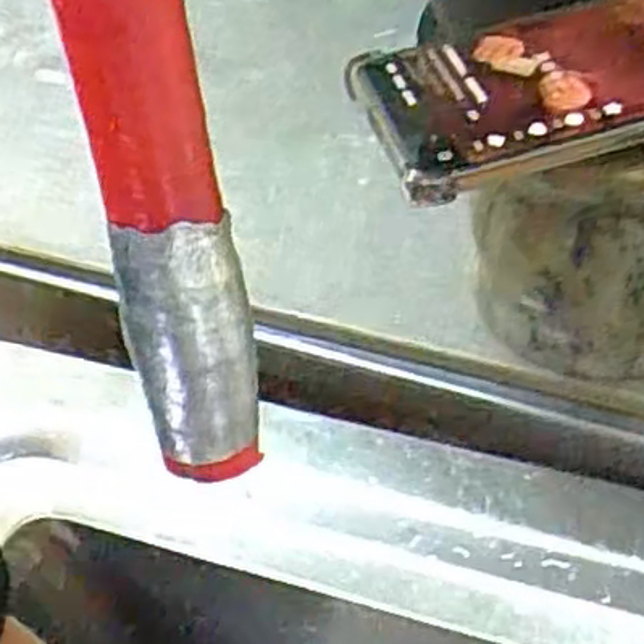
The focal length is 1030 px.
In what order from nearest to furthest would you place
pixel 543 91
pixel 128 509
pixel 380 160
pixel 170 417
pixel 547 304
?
pixel 170 417, pixel 543 91, pixel 547 304, pixel 128 509, pixel 380 160

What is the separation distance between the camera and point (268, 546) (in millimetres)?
421

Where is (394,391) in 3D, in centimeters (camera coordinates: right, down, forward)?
(3.1, 3.0, 44.3)

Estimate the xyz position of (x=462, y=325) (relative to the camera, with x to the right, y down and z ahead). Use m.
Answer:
(0.059, 0.001, 0.430)

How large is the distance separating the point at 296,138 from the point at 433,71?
182 millimetres

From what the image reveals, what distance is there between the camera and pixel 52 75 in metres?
2.35

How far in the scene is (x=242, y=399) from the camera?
18.8 cm

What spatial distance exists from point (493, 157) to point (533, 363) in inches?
4.55

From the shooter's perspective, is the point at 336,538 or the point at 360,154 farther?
the point at 360,154

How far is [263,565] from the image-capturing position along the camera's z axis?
1.370ft

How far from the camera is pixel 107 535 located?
1.451 feet

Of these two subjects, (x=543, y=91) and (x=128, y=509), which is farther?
(x=128, y=509)

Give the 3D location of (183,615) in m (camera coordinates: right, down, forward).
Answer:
(-0.063, 0.134, 0.470)

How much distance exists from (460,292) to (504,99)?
0.11m

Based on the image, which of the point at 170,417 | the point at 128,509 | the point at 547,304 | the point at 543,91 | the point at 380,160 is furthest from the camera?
the point at 380,160

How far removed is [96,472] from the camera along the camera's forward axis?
461 millimetres

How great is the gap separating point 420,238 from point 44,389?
0.618ft

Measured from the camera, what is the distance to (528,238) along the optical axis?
386 millimetres

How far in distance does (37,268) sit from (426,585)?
0.25m

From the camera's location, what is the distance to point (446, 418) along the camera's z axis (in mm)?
432

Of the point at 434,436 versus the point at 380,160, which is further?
the point at 380,160

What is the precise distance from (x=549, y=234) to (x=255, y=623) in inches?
8.69

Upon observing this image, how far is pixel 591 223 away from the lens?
14.17 inches
